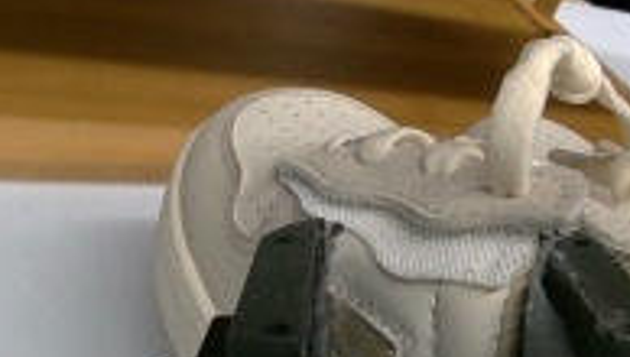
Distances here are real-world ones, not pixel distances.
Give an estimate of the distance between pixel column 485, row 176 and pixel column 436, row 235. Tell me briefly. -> Just about 1.3 cm.
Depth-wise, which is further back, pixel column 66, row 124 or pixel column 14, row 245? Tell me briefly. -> Looks like pixel column 66, row 124.
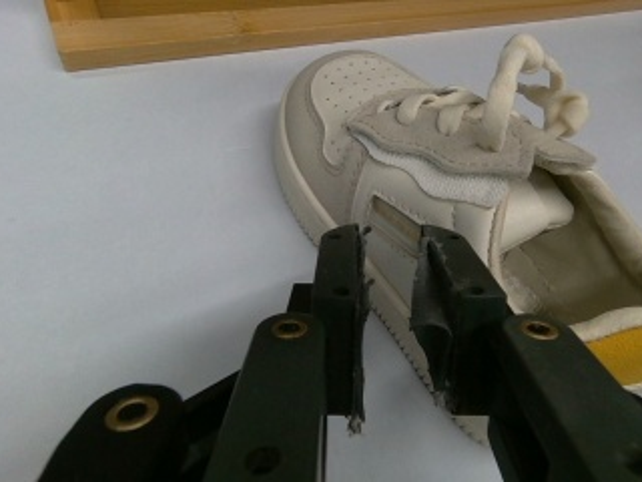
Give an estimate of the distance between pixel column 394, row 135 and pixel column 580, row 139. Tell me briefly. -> Just about 15.9 cm.
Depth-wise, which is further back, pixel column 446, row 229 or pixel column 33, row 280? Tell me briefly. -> Looks like pixel column 33, row 280.
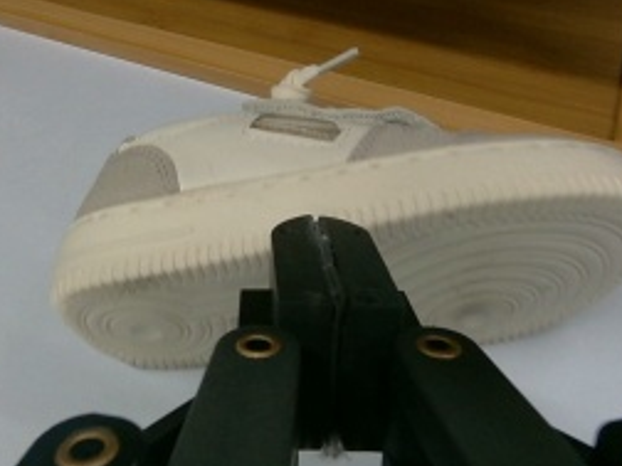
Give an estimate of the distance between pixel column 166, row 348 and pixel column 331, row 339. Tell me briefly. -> Just about 9.4 cm.
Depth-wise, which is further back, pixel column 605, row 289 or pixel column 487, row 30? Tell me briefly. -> Looks like pixel column 487, row 30.
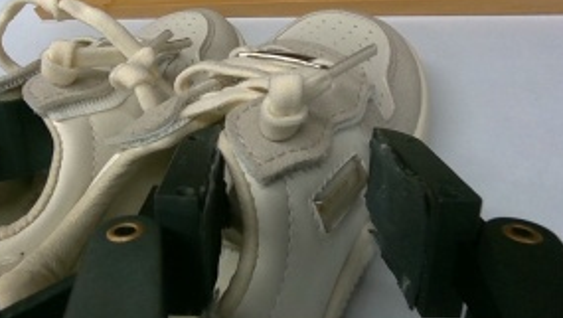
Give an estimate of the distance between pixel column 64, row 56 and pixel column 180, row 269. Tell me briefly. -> Just about 5.9 cm.
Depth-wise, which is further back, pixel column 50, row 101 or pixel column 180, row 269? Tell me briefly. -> Looks like pixel column 50, row 101.
